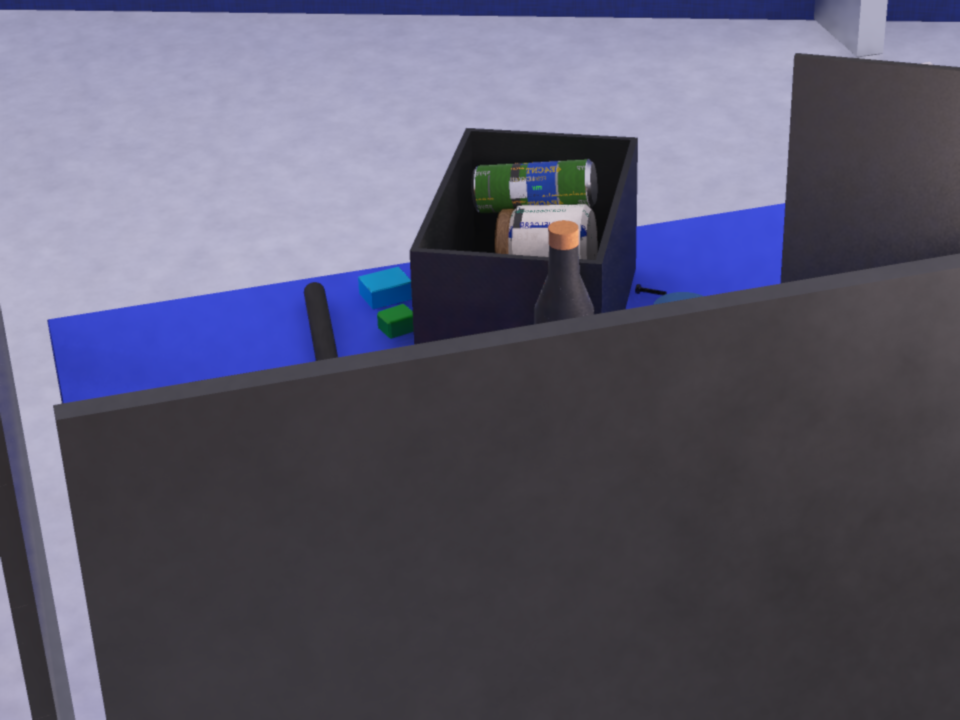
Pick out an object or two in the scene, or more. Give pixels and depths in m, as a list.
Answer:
- block (385,288): 2.259 m
- plug (395,321): 2.200 m

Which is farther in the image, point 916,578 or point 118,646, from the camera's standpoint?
point 916,578

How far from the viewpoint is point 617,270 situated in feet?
7.016

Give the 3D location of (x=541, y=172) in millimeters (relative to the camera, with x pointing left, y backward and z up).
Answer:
(-68, -2172, 207)

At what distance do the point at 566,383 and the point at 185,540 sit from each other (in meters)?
0.301

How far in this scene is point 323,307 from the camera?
7.305 ft

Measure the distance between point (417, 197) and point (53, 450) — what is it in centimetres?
110.4

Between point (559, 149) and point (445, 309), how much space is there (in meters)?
0.306

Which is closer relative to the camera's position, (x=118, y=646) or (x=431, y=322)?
(x=118, y=646)

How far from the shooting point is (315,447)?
4.665 ft

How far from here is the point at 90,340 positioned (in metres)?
2.226

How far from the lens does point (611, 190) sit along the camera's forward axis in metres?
2.277

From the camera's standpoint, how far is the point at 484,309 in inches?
80.66

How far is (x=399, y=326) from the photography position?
7.234 feet

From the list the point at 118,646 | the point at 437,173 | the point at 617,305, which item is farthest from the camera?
the point at 437,173

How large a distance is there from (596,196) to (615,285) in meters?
0.122

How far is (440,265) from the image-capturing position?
2031 mm

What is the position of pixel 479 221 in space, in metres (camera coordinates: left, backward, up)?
(0.001, -2.332, 0.164)
